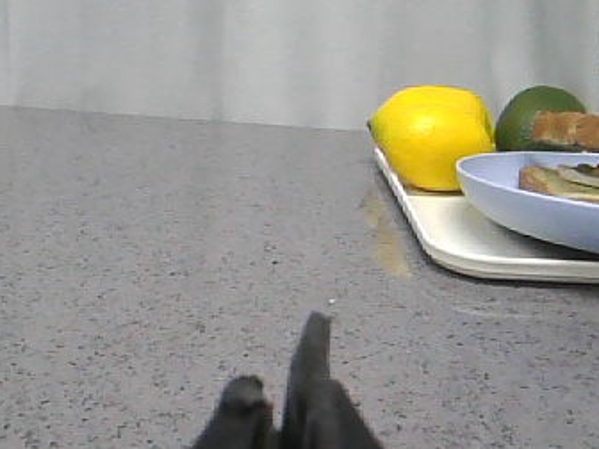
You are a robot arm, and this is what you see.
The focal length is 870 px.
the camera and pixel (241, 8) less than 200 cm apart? Yep
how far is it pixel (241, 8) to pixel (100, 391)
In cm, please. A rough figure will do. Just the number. 50
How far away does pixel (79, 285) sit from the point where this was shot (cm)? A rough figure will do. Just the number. 42
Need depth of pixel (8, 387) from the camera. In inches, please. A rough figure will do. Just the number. 13
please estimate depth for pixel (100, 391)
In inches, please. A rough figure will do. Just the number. 13
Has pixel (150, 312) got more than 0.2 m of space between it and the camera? Yep
